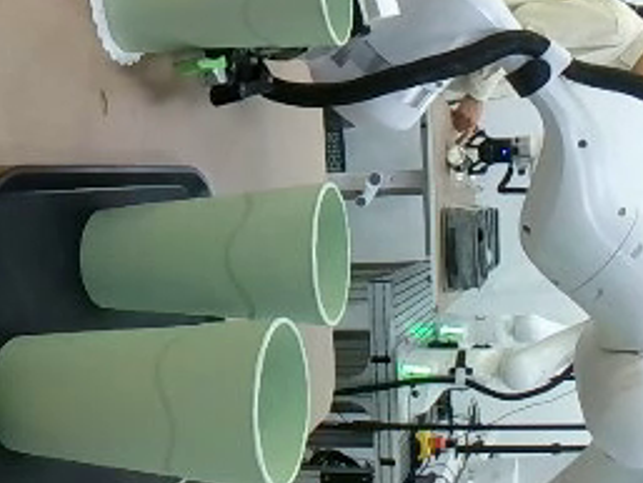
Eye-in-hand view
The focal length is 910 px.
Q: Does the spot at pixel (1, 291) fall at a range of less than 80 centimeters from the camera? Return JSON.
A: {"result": true}
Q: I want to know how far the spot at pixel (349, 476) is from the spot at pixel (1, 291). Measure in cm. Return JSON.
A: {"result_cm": 214.6}
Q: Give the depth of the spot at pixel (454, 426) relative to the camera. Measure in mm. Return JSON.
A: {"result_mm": 2554}
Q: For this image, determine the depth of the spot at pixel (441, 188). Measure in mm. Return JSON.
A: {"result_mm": 2284}
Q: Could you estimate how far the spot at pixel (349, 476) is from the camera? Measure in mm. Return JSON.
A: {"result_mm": 2513}
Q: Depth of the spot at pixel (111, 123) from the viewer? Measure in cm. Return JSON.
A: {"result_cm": 63.6}
